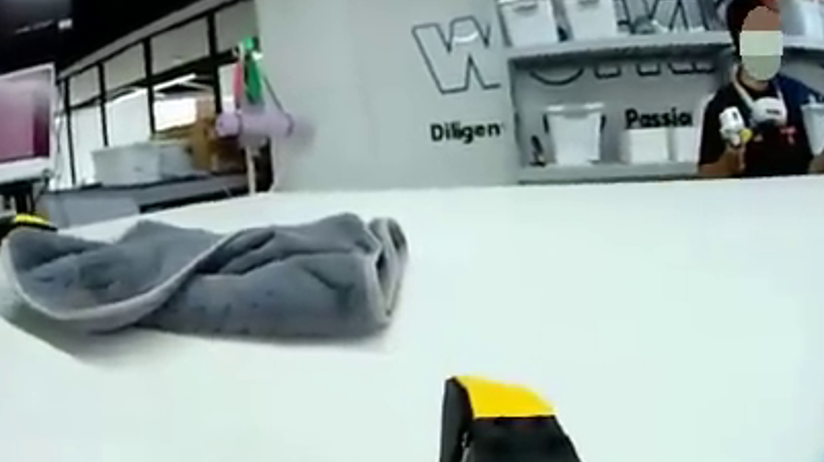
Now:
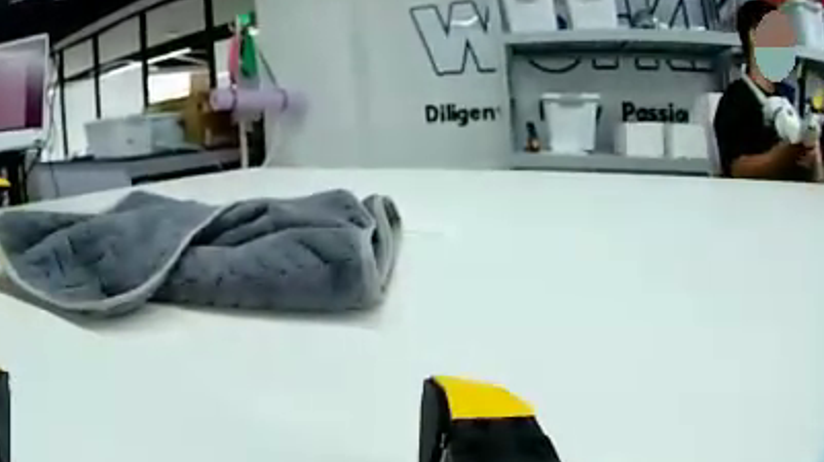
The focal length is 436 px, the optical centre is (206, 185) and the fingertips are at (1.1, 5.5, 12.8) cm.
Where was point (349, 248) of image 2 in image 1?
[354, 274]
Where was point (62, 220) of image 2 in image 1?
[73, 245]
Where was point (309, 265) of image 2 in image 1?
[315, 292]
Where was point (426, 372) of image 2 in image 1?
[446, 374]
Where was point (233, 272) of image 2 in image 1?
[240, 299]
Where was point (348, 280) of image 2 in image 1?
[353, 305]
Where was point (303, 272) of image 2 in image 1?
[308, 298]
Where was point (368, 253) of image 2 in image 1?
[373, 278]
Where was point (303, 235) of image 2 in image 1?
[308, 261]
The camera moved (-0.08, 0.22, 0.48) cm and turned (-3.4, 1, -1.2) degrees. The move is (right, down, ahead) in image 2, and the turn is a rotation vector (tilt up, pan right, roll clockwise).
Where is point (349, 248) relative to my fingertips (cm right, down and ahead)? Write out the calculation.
Same point in image 1: (354, 274)
Lens distortion: small
Corrected for the turn = (354, 274) rotated by (3.4, -1, 1.2) degrees = (342, 250)
Disparity in x = 342 − 349 = -7 px, too small to triangulate
Depth ≈ 22.9 cm
Right of the camera ≈ 7.8 cm
Down from the camera ≈ 3.5 cm
Offset = (right, down, depth) − fingertips = (7.8, 3.5, 22.9) − (1.1, 5.5, 12.8) = (6.7, -2.0, 10.1) cm
Is that point where the fingertips would close? no
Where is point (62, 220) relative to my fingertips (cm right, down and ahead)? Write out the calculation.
Same point in image 1: (73, 245)
Lens distortion: small
Corrected for the turn = (73, 245) rotated by (3.4, -1, 1.2) degrees = (65, 216)
Disparity in y = 216 − 220 = -4 px, too small to triangulate
Depth ≈ 33.7 cm
Right of the camera ≈ -11.6 cm
Down from the camera ≈ 2.9 cm
Offset = (right, down, depth) − fingertips = (-11.6, 2.9, 33.7) − (1.1, 5.5, 12.8) = (-12.7, -2.6, 20.9) cm
Is that point where the fingertips would close? no
